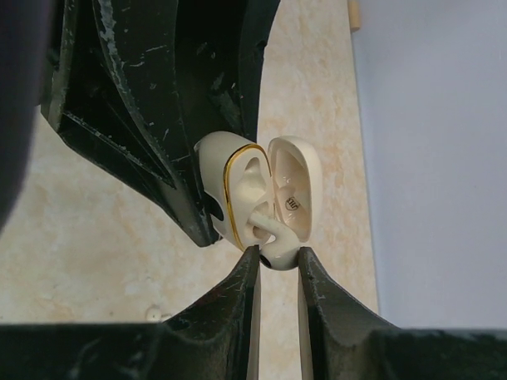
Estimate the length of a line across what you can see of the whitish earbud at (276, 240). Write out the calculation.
Actual size ≈ 2.4 cm
Edges: (269, 218), (287, 270)
Apparent size = sqrt((287 - 269)^2 + (270 - 218)^2) = 55 px
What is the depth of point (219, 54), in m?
0.14
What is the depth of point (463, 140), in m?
0.59
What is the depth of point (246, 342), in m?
0.07
